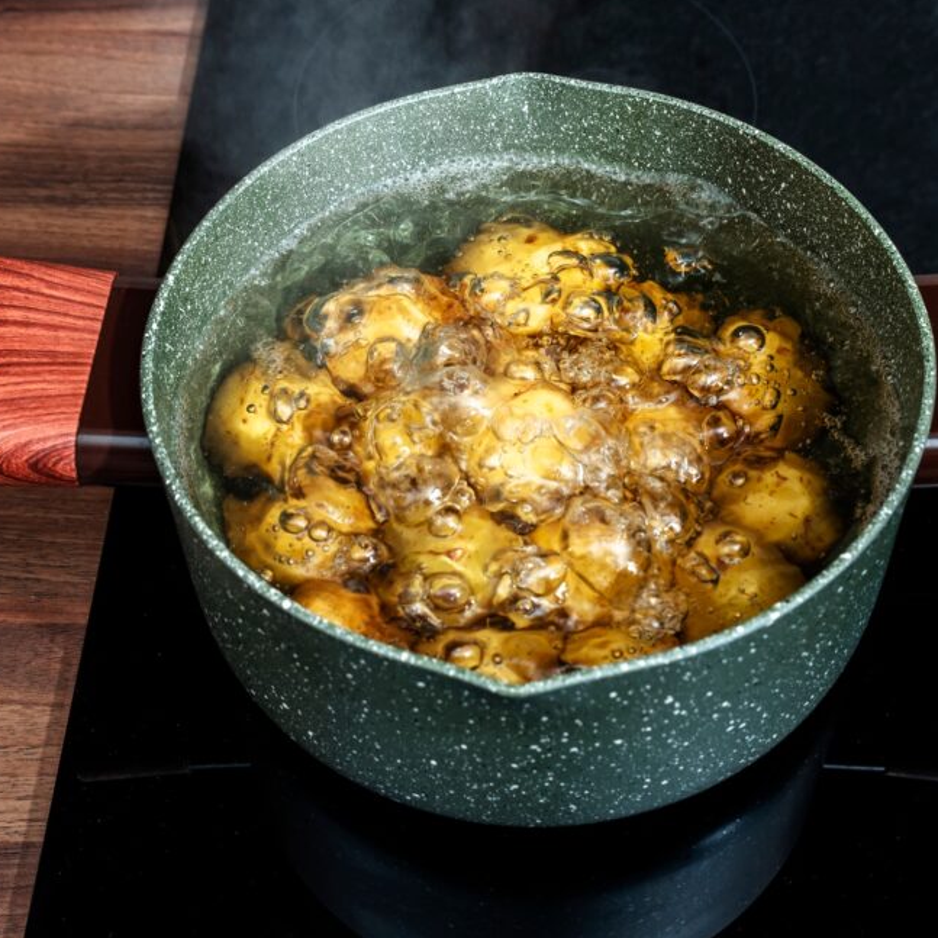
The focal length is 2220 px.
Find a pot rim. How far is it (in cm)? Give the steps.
Location: (592, 671)
Edges: (141, 399), (924, 422)
Size in the image = √((924 − 141)² + (422 − 399)²) = 783 px
Actual size ≈ 19.0 cm
Distance = focal length × actual size / size in the image = 2220 × 19.0 / 783 = 53.9 cm
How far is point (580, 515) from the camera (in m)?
0.601
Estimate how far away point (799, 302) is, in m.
0.656
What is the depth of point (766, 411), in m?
0.643
